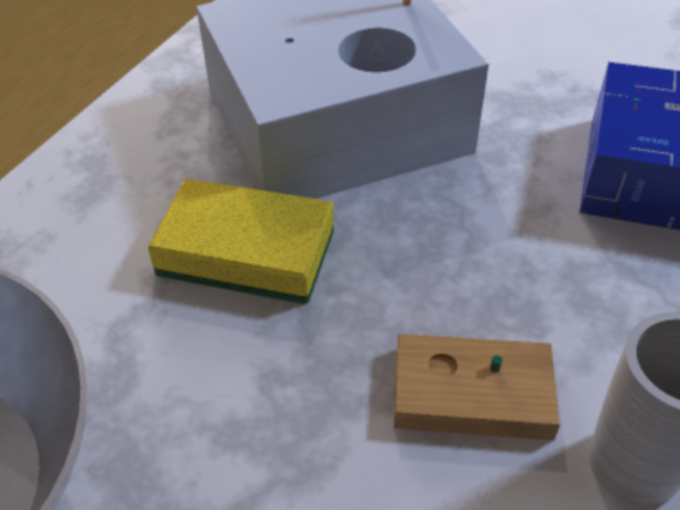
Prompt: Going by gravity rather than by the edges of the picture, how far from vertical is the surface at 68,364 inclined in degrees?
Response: 23°.

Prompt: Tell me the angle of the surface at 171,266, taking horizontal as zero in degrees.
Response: 88°.

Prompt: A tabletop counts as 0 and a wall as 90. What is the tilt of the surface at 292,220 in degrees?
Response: 0°.

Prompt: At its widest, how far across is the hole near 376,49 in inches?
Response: 1.8 inches.

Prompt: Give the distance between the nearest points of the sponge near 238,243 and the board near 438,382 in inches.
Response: 2.2 inches.

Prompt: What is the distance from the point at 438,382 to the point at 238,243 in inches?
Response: 5.3 inches.

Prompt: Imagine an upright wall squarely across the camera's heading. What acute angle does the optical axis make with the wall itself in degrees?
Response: 42°.

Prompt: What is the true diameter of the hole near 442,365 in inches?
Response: 0.6 inches.

